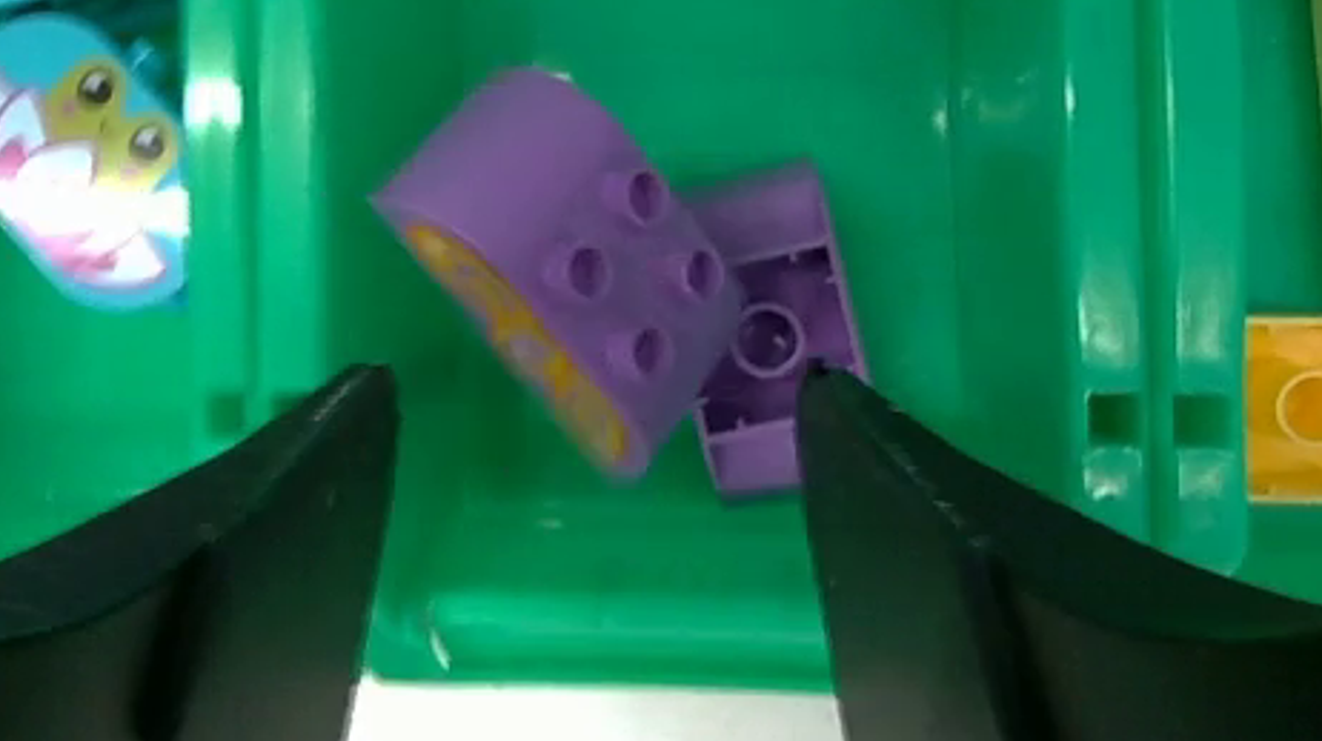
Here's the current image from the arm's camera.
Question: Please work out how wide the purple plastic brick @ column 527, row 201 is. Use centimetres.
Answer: 4 centimeters.

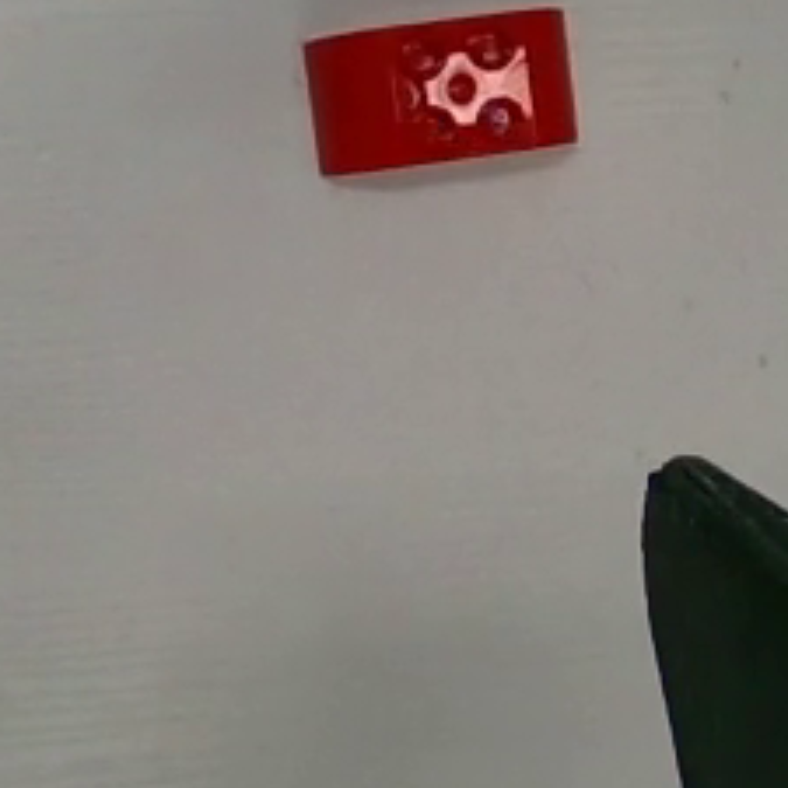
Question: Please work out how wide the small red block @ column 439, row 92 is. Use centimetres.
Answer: 3 centimeters.

